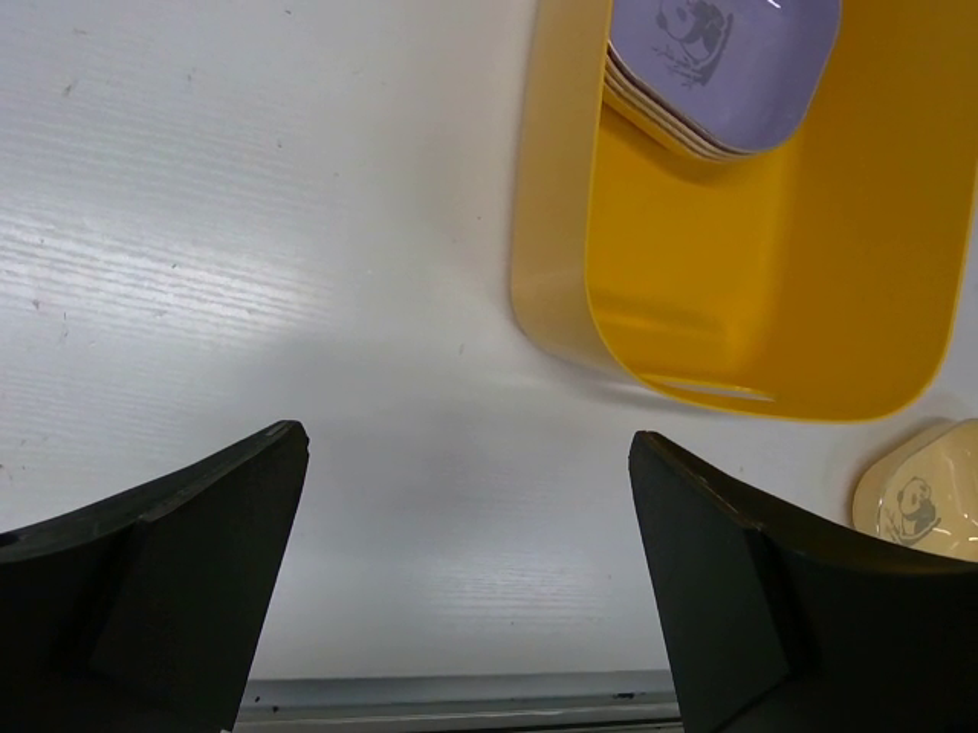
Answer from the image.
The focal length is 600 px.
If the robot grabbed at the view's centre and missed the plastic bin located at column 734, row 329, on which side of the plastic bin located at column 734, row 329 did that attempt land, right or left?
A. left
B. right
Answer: A
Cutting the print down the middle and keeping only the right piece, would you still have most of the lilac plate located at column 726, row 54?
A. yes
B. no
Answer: A
